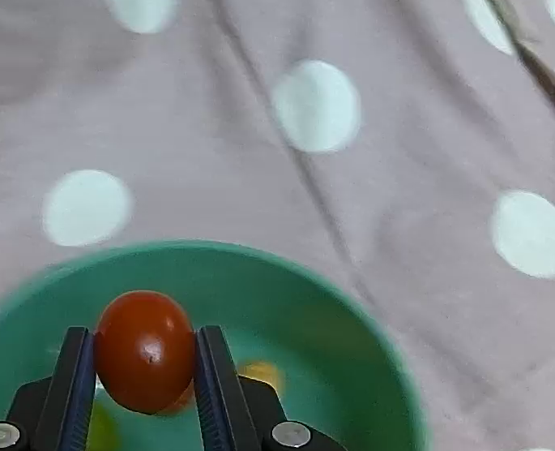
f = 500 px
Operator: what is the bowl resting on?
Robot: it's on a greyish cloth with pale dots.
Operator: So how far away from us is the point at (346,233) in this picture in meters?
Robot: 0.357 m
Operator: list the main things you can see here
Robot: gripper fingers, shiny reddish rounded object, green bowl, small yellowish and greenish items, spotted cloth
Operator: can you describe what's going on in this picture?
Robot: a gripper is holding a shiny, reddish-orange rounded thing over a green bowl. there are a few more small yellowish and greenish things down in the bowl. it all sits on a wrinkled greyish cloth with pale polka dots.
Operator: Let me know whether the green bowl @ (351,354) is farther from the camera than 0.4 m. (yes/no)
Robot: No
